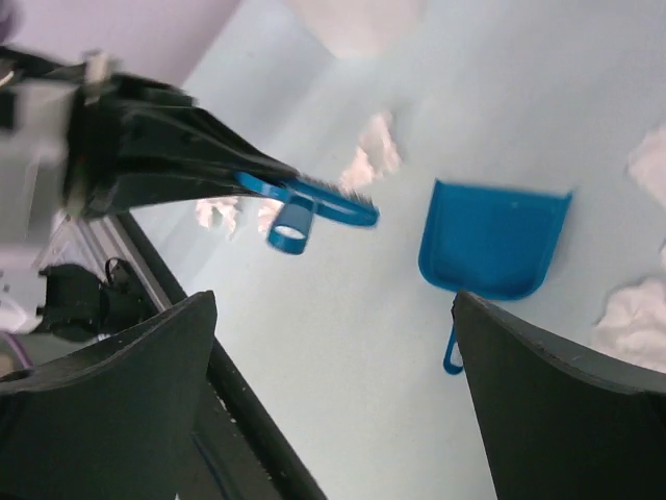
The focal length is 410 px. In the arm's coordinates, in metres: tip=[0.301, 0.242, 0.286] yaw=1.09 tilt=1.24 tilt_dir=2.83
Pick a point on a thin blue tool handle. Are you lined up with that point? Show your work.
Thin blue tool handle: at (452, 358)
Going straight down, the gripper lands at: (471, 350)
Offset right in the picture ≈ -0.019 m
Offset up in the picture ≈ -0.007 m
Picture right, in the arm's axes = (cos(yaw), sin(yaw)) = (cos(1.09), sin(1.09)) = (0.462, 0.887)
Picture up, in the arm's axes = (-sin(yaw), cos(yaw)) = (-0.887, 0.462)
Move = offset right × picture right + offset up × picture up = -0.019 × (0.462, 0.887) + (-0.007) × (-0.887, 0.462) = (-0.003, -0.020) m
Target = tip + move = (0.301, 0.242) + (-0.003, -0.020) = (0.298, 0.222) m
Distance to move = √((-0.003)² + (-0.020)²) = 0.02022 m
Lined up (within 0.02 m)? 0.02022 ≥ 0.02, so no
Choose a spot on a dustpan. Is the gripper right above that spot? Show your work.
Dustpan: at (489, 242)
Going straight down, the gripper lands at: (471, 350)
Offset right in the picture ≈ 0.027 m
Offset up in the picture ≈ 0.101 m
Picture right, in the arm's axes = (cos(yaw), sin(yaw)) = (cos(1.09), sin(1.09)) = (0.462, 0.887)
Picture up, in the arm's axes = (-sin(yaw), cos(yaw)) = (-0.887, 0.462)
Move = offset right × picture right + offset up × picture up = 0.027 × (0.462, 0.887) + 0.101 × (-0.887, 0.462) = (-0.077, 0.071) m
Target = tip + move = (0.301, 0.242) + (-0.077, 0.071) = (0.224, 0.313) m
Distance to move = √((-0.077)² + 0.071²) = 0.105 m
Lined up (within 0.02 m)? 0.105 ≥ 0.02, so no
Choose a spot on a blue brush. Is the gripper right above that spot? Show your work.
Blue brush: at (306, 197)
Going straight down, the gripper lands at: (471, 350)
Offset right in the picture ≈ -0.053 m
Offset up in the picture ≈ 0.080 m
Picture right, in the arm's axes = (cos(yaw), sin(yaw)) = (cos(1.09), sin(1.09)) = (0.462, 0.887)
Picture up, in the arm's axes = (-sin(yaw), cos(yaw)) = (-0.887, 0.462)
Move = offset right × picture right + offset up × picture up = -0.053 × (0.462, 0.887) + 0.080 × (-0.887, 0.462) = (-0.095, -0.010) m
Target = tip + move = (0.301, 0.242) + (-0.095, -0.010) = (0.206, 0.232) m
Distance to move = √((-0.095)² + (-0.010)²) = 0.096 m
Lined up (within 0.02 m)? 0.096 ≥ 0.02, so no
